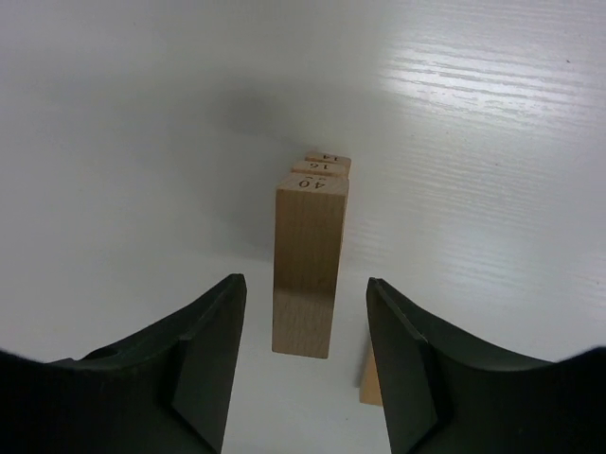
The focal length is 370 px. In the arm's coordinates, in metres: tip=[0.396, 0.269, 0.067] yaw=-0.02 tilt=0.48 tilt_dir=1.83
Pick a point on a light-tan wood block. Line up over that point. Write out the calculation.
Light-tan wood block: at (314, 156)
Spot straight below the gripper: (302, 285)
Offset right in the picture: about -0.004 m
Offset up in the picture: about 0.037 m
Picture right, in the arm's axes = (cos(yaw), sin(yaw)) = (cos(-0.02), sin(-0.02)) = (1.000, -0.020)
Picture up, in the arm's axes = (-sin(yaw), cos(yaw)) = (0.020, 1.000)
Move = offset right * picture right + offset up * picture up = -0.004 * (1.000, -0.020) + 0.037 * (0.020, 1.000) = (-0.003, 0.037) m
New position = tip + move = (0.396, 0.269) + (-0.003, 0.037) = (0.393, 0.306) m
Length of the move = sqrt((-0.003)^2 + 0.037^2) = 0.037 m
Lined up already (within 0.02 m)? 0.037 >= 0.02, so no
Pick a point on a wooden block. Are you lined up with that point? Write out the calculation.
Wooden block: at (310, 200)
Spot straight below the gripper: (302, 285)
Offset right in the picture: about 0.003 m
Offset up in the picture: about 0.036 m
Picture right, in the arm's axes = (cos(yaw), sin(yaw)) = (cos(-0.02), sin(-0.02)) = (1.000, -0.020)
Picture up, in the arm's axes = (-sin(yaw), cos(yaw)) = (0.020, 1.000)
Move = offset right * picture right + offset up * picture up = 0.003 * (1.000, -0.020) + 0.036 * (0.020, 1.000) = (0.004, 0.036) m
New position = tip + move = (0.396, 0.269) + (0.004, 0.036) = (0.400, 0.305) m
Length of the move = sqrt(0.004^2 + 0.036^2) = 0.036 m
Lined up (within 0.02 m)? 0.036 >= 0.02, so no
